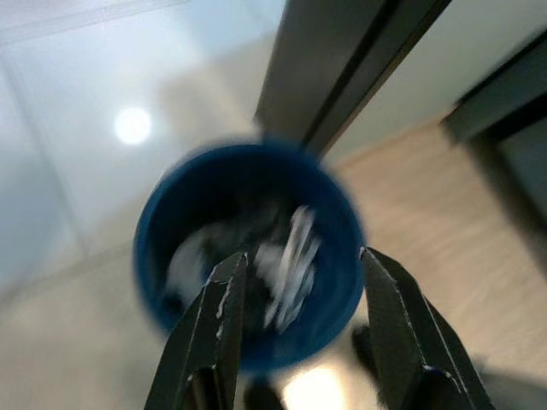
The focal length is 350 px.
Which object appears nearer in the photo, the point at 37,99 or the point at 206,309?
the point at 206,309

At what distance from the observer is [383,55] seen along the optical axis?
367 mm

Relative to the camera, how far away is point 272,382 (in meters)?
0.609

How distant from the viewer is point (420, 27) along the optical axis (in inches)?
12.58

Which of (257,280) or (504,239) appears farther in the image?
(504,239)

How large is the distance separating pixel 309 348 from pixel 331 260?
0.135m

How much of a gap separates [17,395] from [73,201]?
1.065 feet

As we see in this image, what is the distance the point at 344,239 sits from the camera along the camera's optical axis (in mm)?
474

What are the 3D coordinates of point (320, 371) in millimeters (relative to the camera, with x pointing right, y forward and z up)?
(80, 631, -303)

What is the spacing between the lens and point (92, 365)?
57.8 centimetres

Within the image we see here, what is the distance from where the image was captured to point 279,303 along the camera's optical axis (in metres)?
0.504

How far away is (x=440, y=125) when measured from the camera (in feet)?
2.863

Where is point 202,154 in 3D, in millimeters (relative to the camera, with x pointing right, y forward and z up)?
(-86, 410, 59)

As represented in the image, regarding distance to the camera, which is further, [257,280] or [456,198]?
[456,198]

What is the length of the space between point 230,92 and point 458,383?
0.806 meters

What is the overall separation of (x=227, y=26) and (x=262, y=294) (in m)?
0.666

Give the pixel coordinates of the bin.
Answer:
(249,257)

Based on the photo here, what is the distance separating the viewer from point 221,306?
0.269ft
